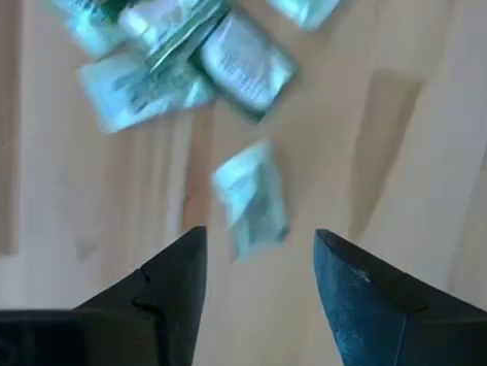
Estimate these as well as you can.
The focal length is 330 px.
the packet seen at (247, 176) grasp width (cm) ... 3.3
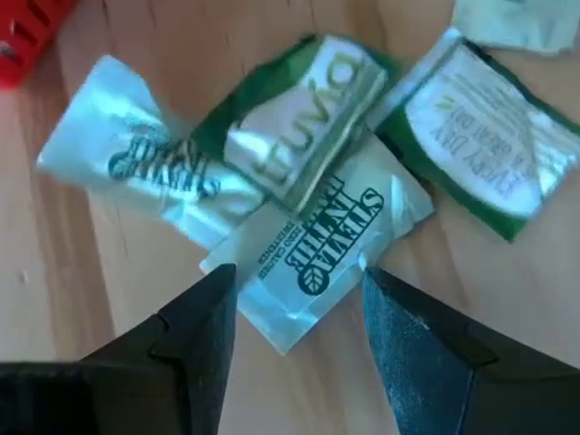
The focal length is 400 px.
the green packet seen at (474, 134) grasp width (cm) ... 5.0
